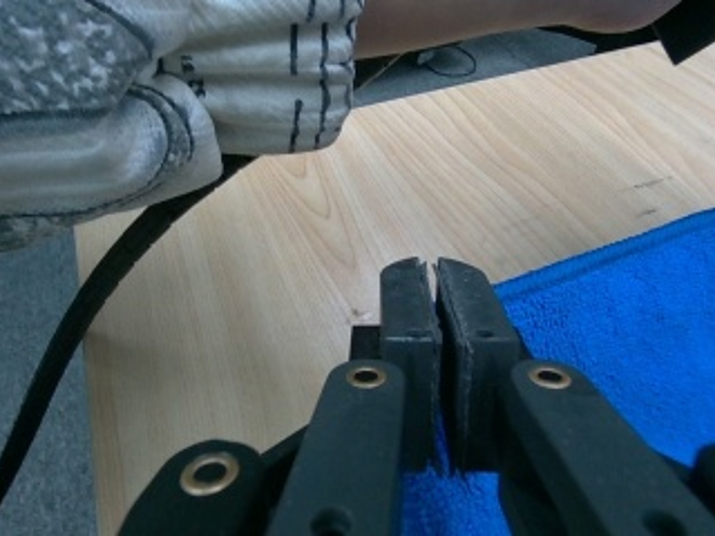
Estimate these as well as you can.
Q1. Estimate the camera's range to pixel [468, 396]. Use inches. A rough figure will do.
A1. 3

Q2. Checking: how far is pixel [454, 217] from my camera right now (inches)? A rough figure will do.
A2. 11

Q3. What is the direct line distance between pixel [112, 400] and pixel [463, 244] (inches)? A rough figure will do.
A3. 7

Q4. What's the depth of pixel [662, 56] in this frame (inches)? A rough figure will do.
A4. 16

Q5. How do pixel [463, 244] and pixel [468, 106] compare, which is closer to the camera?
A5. pixel [463, 244]

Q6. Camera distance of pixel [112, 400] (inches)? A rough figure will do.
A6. 8

